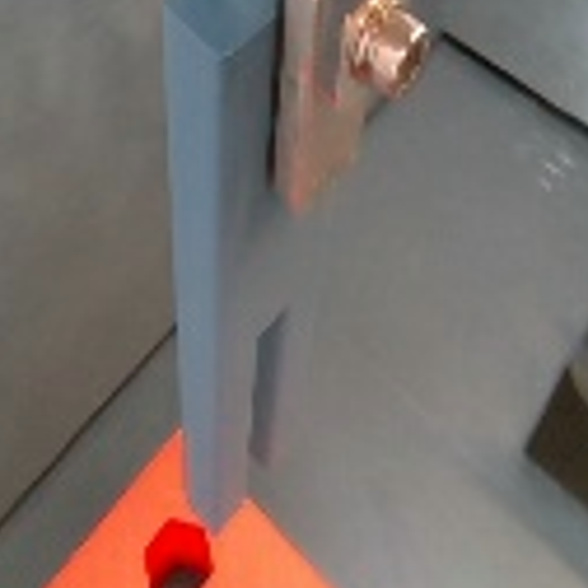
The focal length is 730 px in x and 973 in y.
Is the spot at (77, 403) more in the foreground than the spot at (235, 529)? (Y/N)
N
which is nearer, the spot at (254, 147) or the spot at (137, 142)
The spot at (254, 147)
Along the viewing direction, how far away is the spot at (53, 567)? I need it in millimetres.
412 mm
